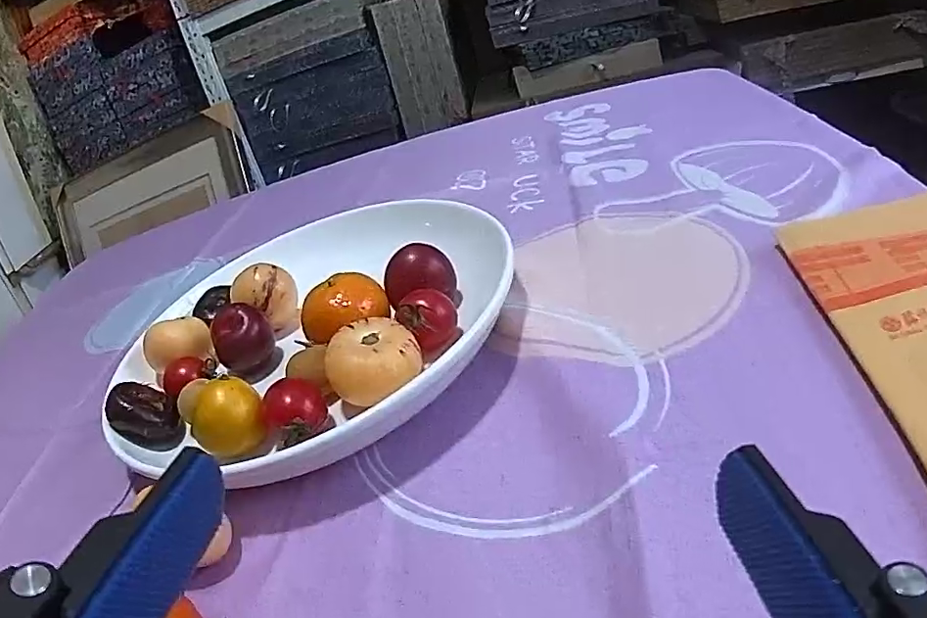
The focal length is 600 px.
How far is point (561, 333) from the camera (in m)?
0.303
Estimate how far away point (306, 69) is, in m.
1.353
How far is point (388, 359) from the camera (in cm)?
26.0
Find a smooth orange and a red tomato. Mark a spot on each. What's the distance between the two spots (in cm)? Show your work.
Smooth orange: pixel (349, 297), depth ≈ 30.5 cm
Red tomato: pixel (295, 411), depth ≈ 25.4 cm
Difference in the image plane ≈ 5.2 cm
Depth difference = 30.5 - 25.4 = 5.1 cm
Straight-line distance = sqrt(difference in the image plane^2 + depth difference^2) = sqrt(5.2^2 + 5.1^2) = 7.3 cm
